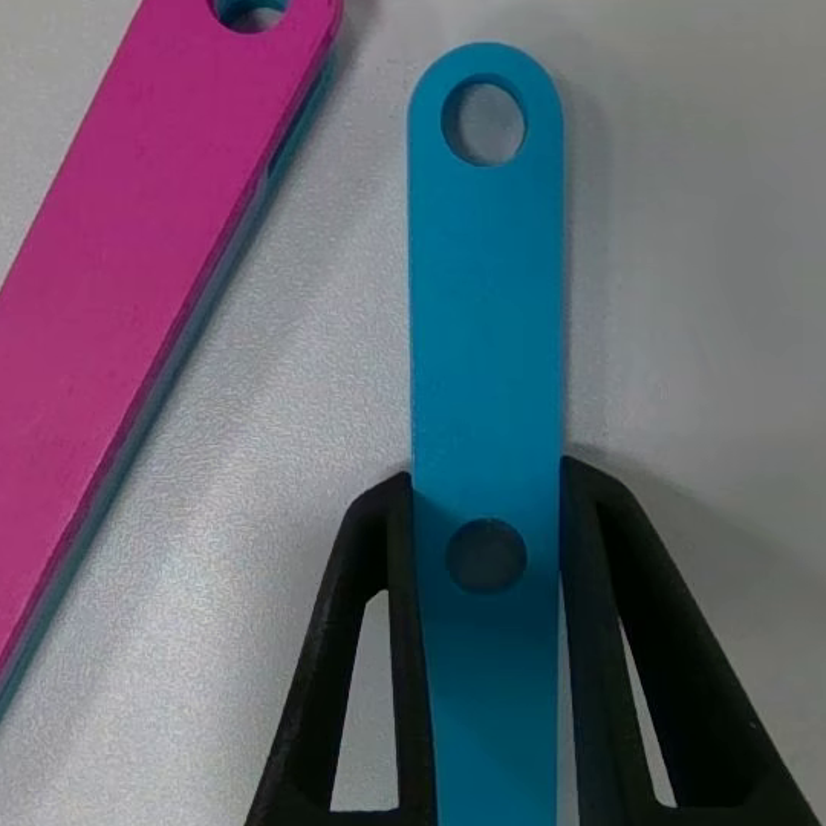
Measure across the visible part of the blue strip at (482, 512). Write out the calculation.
Real size ≈ 1.8 cm
Endpoints: (413, 512), (559, 512)
Size in the image = 559 − 413 = 146 px
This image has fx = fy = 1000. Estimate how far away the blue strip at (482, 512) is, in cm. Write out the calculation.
Depth = focal length × real size / size in the image = 1000 × 1.8 / 146 = 12.3 cm
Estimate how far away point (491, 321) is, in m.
0.117
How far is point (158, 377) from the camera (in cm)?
12.5
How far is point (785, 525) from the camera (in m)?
0.126
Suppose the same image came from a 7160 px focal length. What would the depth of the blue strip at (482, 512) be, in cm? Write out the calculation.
Depth = focal length × real size / size in the image = 7160 × 1.8 / 146 = 88.3 cm
